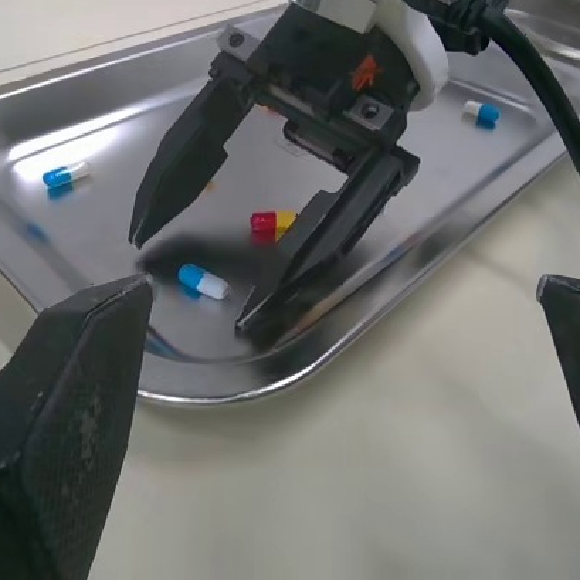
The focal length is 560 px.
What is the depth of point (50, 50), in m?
0.350
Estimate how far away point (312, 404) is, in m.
0.168
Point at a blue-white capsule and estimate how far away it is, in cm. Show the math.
Pixel: (60, 176)
Opposite edges: (45, 182), (88, 167)
Size in the image = √((88 − 45)² + (182 − 167)²) = 46 px
Actual size ≈ 1.9 cm
Distance = focal length × actual size ÷ size in the image = 560 × 1.9 ÷ 46 = 23.1 cm
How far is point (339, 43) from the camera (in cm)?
18.1
